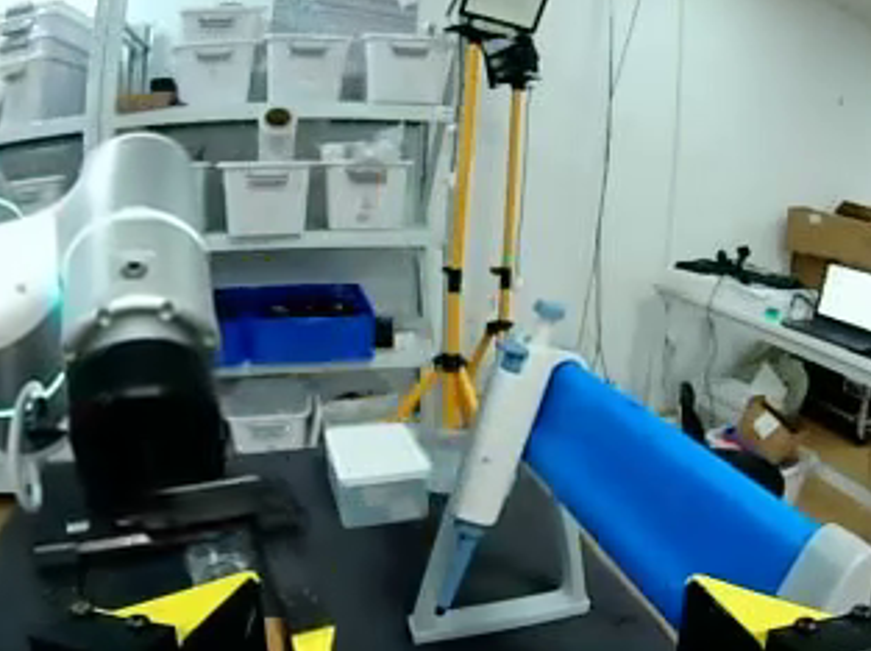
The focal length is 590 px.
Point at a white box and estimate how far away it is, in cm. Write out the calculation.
Position in the image: (382, 465)
Edges: (332, 480), (431, 464)
Apparent size = √((431 − 332)² + (480 − 464)²) = 100 px
Actual size ≈ 11.0 cm
Distance = focal length × actual size / apparent size = 590 × 11.0 / 100 = 64.9 cm
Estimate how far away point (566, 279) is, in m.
2.664
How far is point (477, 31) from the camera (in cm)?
156.9
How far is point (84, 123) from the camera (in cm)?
141.3
